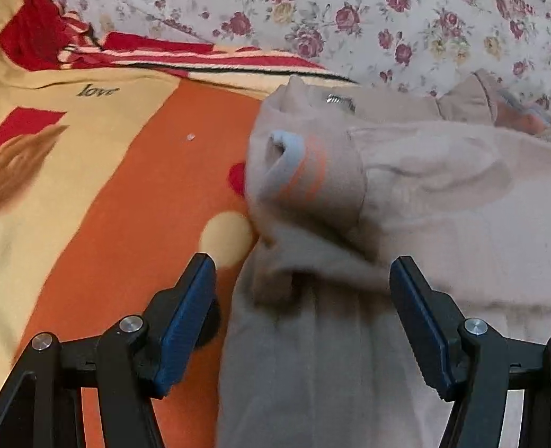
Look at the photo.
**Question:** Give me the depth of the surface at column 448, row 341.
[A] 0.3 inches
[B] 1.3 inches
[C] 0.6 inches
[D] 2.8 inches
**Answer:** [D]

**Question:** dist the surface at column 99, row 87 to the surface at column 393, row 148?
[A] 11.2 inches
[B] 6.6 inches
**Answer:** [A]

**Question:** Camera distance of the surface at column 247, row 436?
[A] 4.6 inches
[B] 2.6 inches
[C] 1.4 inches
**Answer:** [A]

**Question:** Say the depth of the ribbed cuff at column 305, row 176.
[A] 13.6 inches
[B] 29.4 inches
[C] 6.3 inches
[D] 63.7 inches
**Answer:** [C]

